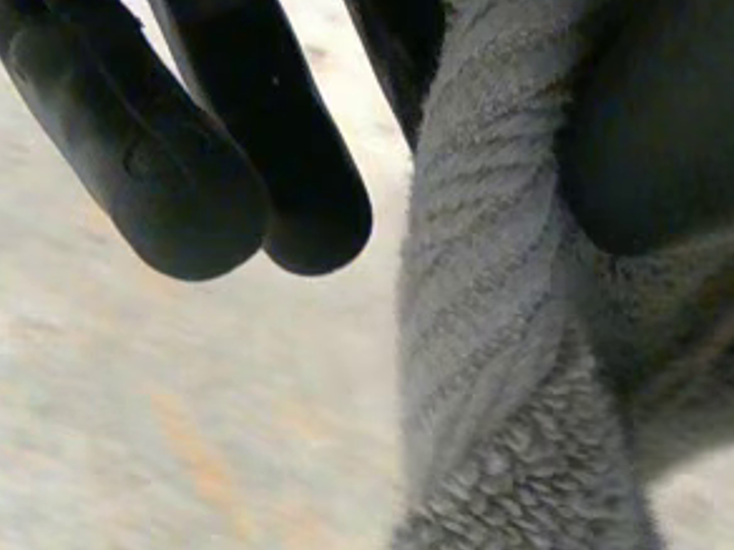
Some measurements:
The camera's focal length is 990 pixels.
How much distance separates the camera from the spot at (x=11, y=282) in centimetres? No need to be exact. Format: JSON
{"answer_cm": 63}
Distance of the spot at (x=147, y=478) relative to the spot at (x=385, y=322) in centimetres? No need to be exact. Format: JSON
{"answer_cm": 16}
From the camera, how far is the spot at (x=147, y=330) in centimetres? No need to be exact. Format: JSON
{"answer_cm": 61}
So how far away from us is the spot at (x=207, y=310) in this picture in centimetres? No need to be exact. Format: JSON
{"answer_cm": 61}
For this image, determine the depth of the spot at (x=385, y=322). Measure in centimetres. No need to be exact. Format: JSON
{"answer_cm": 59}
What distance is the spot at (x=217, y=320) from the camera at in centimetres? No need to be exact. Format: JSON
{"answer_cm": 60}
